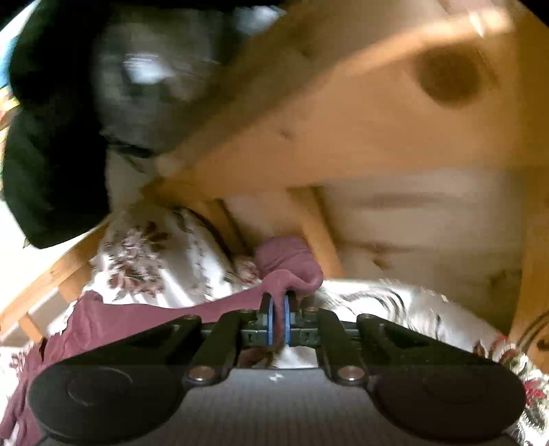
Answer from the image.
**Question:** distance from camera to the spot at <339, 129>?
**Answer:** 10 centimetres

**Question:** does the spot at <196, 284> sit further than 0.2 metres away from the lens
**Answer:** yes

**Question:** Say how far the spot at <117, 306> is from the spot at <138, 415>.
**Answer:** 32 centimetres

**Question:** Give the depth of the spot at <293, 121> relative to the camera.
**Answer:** 11 centimetres

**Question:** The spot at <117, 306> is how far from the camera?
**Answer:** 29 centimetres

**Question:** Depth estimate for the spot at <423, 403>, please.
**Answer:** 4 centimetres

